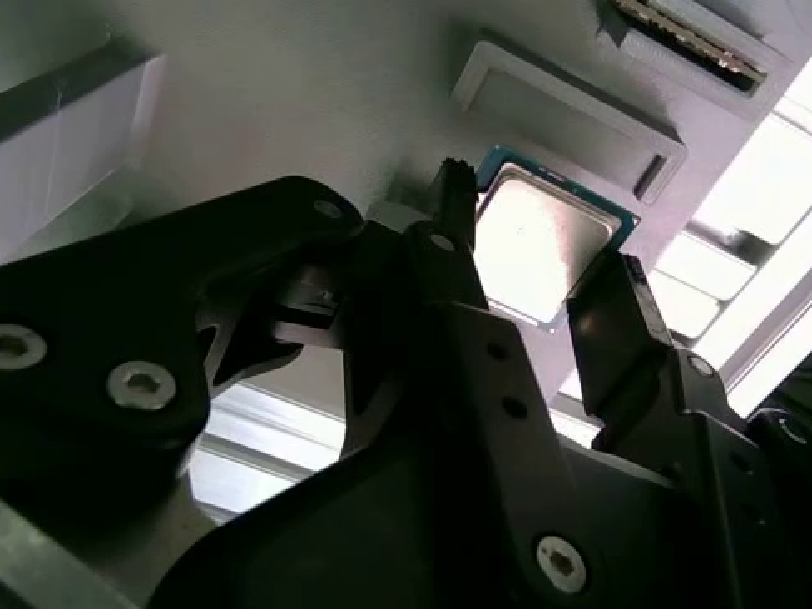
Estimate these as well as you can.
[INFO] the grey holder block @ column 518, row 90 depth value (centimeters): 15.5
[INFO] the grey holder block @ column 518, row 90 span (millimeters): 58
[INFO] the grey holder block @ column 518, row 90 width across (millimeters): 18
